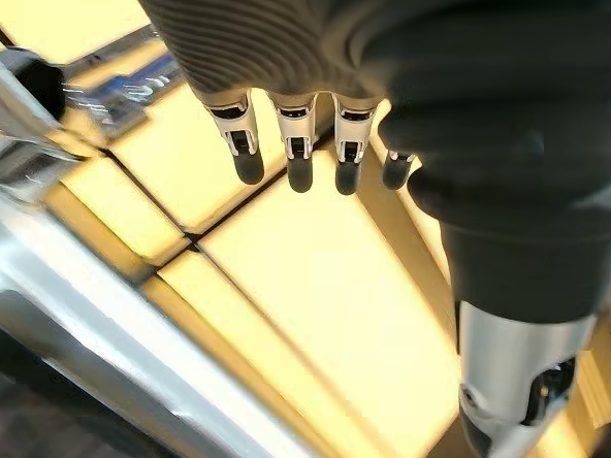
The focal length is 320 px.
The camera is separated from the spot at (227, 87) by 93 mm.
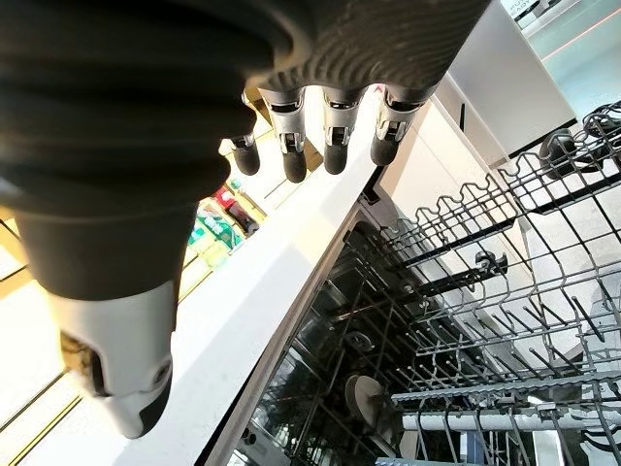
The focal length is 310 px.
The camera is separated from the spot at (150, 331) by 71 mm.
